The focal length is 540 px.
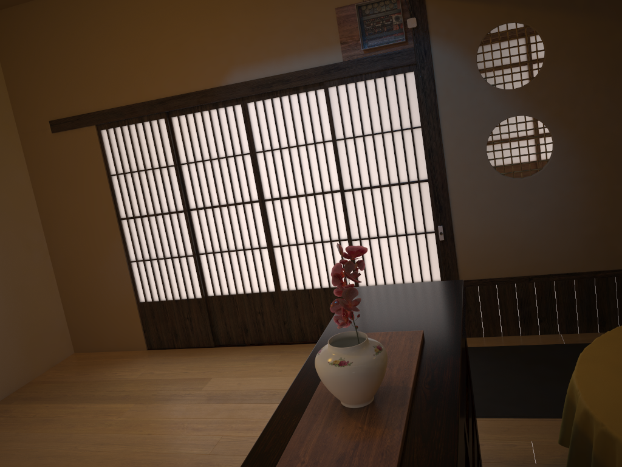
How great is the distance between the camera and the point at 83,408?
3858 mm

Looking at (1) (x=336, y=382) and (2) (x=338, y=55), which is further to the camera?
(2) (x=338, y=55)

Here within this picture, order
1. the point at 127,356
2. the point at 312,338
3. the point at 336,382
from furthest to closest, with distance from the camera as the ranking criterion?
the point at 127,356
the point at 312,338
the point at 336,382

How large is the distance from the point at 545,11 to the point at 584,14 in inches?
8.8

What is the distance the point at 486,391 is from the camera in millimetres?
3192

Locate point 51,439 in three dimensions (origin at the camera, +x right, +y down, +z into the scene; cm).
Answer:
(-169, 144, 350)

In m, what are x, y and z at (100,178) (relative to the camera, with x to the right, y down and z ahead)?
(-1.78, -0.33, 4.56)

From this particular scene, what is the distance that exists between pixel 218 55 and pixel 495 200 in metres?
2.27

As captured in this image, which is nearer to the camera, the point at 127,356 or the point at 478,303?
the point at 478,303

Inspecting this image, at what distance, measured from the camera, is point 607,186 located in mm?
3500

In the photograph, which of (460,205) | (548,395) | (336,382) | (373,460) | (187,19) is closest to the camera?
(373,460)

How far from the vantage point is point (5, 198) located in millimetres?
4492

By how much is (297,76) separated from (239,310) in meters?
1.96

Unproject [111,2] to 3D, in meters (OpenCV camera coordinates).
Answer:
(-1.55, -1.67, 4.20)

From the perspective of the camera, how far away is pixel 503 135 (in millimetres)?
13656

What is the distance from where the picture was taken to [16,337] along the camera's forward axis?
445cm

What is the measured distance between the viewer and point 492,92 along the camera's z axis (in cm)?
357

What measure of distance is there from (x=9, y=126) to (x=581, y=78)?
4.46 metres

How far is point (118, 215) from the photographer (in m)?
4.60

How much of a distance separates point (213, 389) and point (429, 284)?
7.08 feet

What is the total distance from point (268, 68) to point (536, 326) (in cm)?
267

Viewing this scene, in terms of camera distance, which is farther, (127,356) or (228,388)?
(127,356)

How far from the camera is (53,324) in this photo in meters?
4.84
